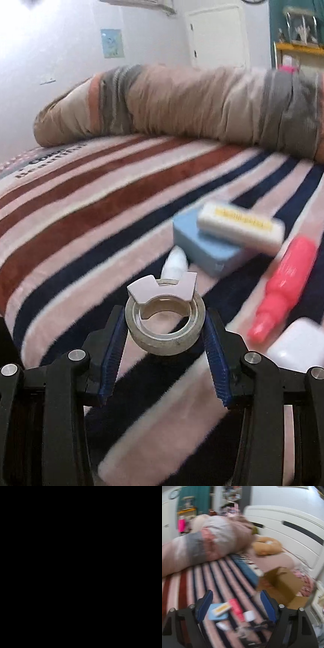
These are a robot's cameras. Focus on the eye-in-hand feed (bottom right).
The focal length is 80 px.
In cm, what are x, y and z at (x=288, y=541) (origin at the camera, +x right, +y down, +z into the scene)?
(51.2, -28.3, 70.4)

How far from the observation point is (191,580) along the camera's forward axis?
0.420 meters

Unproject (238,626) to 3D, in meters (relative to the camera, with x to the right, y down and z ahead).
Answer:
(-0.014, 0.255, 0.254)

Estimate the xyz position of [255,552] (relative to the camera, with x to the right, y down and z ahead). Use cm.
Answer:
(11.2, -12.6, 67.3)

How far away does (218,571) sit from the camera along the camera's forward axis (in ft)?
1.731

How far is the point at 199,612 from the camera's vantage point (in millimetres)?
61

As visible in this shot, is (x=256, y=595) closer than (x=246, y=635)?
No

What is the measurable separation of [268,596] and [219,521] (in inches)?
24.06

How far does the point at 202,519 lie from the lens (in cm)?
135.7

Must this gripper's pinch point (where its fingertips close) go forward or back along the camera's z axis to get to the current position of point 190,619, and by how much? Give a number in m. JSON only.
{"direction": "back", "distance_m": 0.082}

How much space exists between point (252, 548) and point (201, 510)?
8.139 feet

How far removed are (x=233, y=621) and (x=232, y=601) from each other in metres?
0.096

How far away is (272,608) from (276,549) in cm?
64.6

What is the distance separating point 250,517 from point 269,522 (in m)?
0.449

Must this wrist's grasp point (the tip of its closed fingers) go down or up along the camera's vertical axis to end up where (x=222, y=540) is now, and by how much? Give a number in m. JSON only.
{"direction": "up", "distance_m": 0.237}

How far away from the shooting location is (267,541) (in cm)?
72.1

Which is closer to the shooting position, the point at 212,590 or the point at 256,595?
the point at 256,595

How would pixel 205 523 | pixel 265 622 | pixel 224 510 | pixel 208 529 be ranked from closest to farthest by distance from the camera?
pixel 265 622, pixel 208 529, pixel 205 523, pixel 224 510

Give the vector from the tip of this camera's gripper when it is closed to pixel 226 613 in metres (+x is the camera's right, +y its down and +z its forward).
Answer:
(-0.056, 0.160, 0.151)

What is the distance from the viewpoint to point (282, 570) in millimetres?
366

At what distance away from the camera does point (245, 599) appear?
37.5 cm

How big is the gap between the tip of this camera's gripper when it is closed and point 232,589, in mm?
306

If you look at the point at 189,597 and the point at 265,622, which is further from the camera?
the point at 189,597

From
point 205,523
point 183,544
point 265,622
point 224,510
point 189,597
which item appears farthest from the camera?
point 224,510

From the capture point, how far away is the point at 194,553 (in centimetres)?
46.5

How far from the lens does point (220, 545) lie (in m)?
0.544

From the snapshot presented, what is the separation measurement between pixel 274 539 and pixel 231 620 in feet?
2.709
